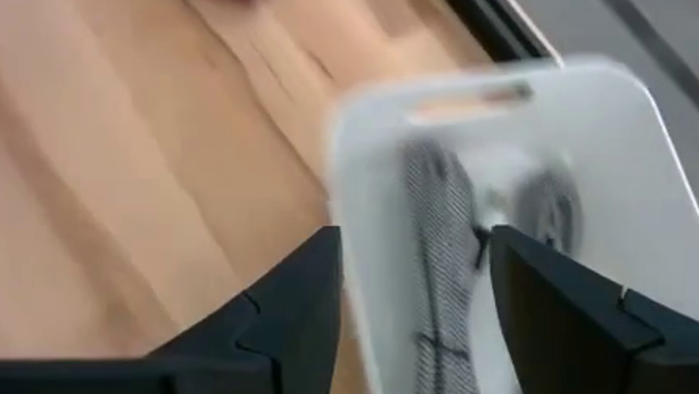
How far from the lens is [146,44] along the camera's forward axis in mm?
267

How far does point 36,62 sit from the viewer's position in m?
0.255

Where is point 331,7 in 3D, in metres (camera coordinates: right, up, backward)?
(-0.010, 0.110, -0.291)

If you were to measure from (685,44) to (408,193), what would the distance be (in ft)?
5.186

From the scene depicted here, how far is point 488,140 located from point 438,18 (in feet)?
0.326

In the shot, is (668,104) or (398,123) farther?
(668,104)

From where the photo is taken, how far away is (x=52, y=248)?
233mm

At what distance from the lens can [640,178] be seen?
0.695 ft

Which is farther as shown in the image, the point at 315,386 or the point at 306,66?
the point at 306,66

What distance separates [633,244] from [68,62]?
0.284 m

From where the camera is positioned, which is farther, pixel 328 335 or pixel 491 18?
pixel 491 18

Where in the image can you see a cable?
(433, 264)

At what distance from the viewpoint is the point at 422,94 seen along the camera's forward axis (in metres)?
0.196

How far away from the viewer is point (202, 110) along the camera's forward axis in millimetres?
261

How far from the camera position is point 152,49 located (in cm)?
26.7

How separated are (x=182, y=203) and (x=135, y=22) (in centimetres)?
10.3

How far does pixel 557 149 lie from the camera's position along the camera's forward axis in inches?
9.87

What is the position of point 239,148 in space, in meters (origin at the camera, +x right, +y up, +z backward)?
(-0.055, 0.025, -0.258)
